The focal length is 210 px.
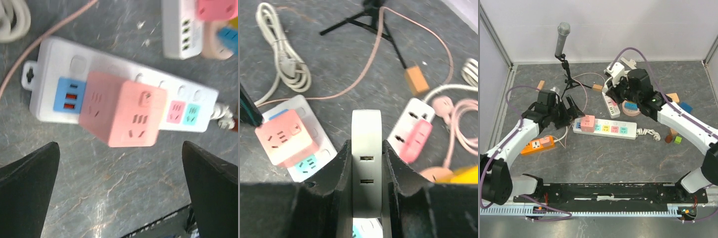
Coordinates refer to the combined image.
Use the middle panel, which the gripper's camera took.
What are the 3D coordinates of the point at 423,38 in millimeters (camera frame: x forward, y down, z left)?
(450, -172, -138)

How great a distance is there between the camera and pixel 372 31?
0.440 meters

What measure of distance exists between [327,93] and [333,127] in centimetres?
6.8

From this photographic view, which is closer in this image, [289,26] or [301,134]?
[301,134]

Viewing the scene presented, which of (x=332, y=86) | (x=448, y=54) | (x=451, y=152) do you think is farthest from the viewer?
(x=448, y=54)

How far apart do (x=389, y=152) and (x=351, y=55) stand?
34.9 centimetres

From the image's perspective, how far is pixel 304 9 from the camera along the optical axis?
0.459 m

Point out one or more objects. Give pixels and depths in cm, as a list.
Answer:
- white USB strip (366, 124): 12.5 cm

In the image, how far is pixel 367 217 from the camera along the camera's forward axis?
12.0cm

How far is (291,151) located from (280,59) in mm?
188

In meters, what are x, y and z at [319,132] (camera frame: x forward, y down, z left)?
(0.356, 0.022, 0.064)

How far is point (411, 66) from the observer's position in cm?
43.0

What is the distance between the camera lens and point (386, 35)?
439mm

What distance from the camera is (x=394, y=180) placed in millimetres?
80

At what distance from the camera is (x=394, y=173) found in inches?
3.41

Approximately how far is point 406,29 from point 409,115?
204 millimetres

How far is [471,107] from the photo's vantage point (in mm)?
397
